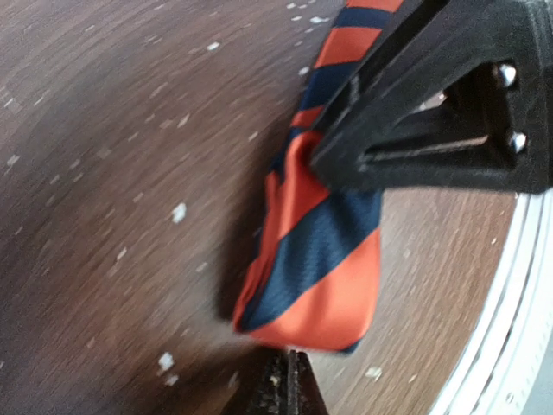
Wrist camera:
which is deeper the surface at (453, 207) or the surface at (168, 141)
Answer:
the surface at (453, 207)
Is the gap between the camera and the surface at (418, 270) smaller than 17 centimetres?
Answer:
yes
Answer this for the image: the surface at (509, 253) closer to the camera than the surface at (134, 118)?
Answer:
no
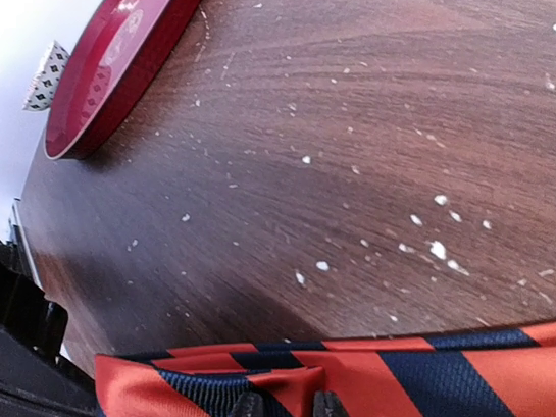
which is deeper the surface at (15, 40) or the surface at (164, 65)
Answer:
the surface at (15, 40)
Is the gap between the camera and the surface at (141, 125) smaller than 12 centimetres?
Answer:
no
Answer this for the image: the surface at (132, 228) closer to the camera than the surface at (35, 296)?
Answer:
no
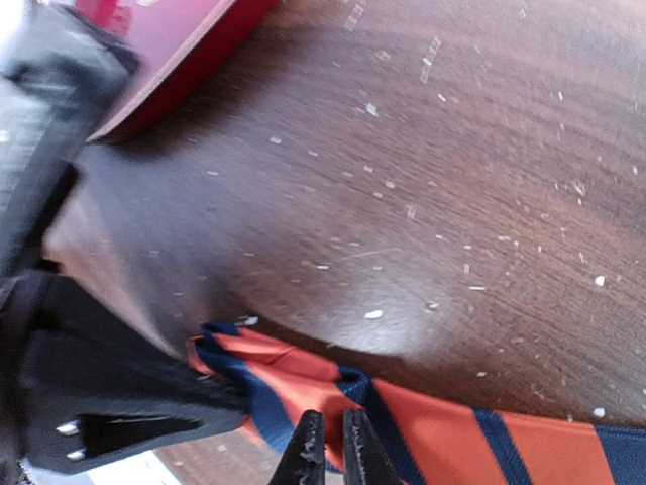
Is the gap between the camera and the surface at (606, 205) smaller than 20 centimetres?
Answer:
yes
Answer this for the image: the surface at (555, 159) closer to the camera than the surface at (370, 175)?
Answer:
yes
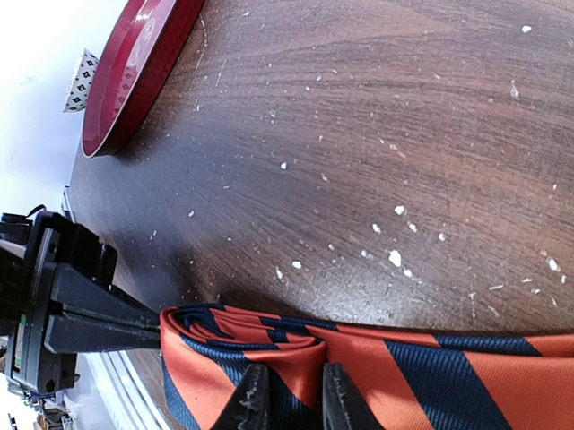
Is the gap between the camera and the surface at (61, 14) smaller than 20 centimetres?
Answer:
no
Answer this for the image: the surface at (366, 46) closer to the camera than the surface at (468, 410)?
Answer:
no
